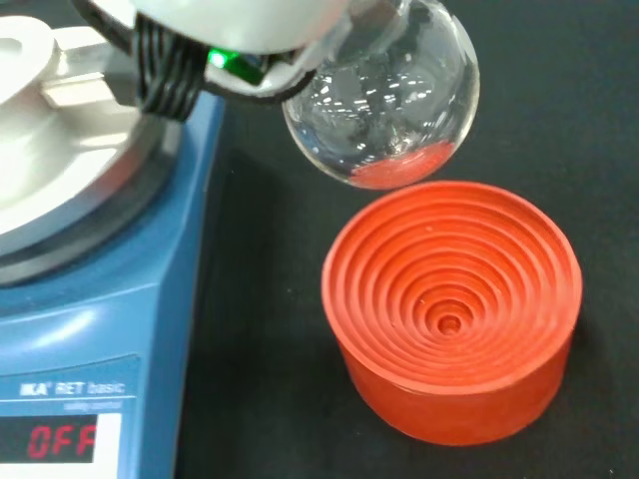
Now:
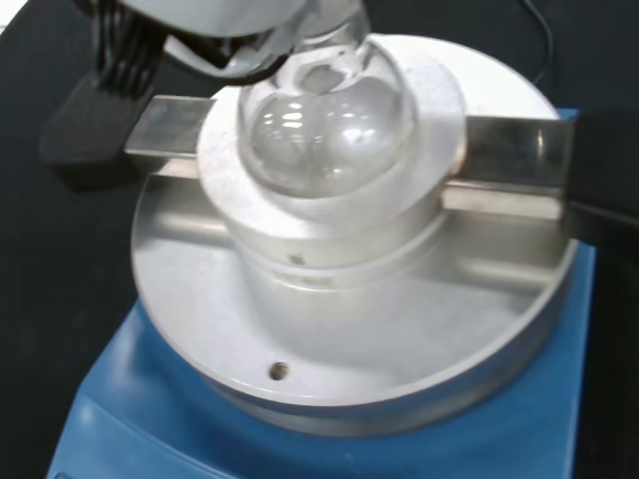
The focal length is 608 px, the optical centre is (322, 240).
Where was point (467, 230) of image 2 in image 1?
[80, 122]
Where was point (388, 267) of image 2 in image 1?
[22, 151]
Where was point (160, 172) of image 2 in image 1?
out of view
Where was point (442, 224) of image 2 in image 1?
[58, 118]
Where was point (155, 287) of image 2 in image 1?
out of view
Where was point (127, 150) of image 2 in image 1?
out of view
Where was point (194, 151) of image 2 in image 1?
out of view
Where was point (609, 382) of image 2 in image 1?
[260, 245]
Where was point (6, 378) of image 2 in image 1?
out of view
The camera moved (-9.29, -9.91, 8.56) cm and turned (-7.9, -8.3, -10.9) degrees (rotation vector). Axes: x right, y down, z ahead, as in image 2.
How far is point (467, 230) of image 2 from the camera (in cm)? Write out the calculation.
In image 1: (80, 122)
Lens distortion: small
With the camera's turn undone = (80, 122) rotated by (7.9, 8.3, 10.9) degrees = (203, 4)
Parallax in x = 203 - 467 = -264 px
Pixels from centre = 203 - 322 = -119 px
Depth = (focal length * move right - pixels from centre * move ahead) / parallax = (608 * (-9.29) - (-119) * 8.56) / (-264) = (-5648.32 - (-1018.64)) / (-264) = -4629.68 / (-264) = 17.5 cm
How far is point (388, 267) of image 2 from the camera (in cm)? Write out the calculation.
In image 1: (22, 151)
Lens distortion: small
With the camera's turn undone = (22, 151) rotated by (7.9, 8.3, 10.9) degrees = (145, 24)
Parallax in x = 145 - 388 = -243 px
Pixels from centre = 145 - 322 = -177 px
Depth = (focal length * move right - pixels from centre * move ahead) / parallax = (608 * (-9.29) - (-177) * 8.56) / (-243) = (-5648.32 - (-1515.12)) / (-243) = -4133.2 / (-243) = 17.0 cm
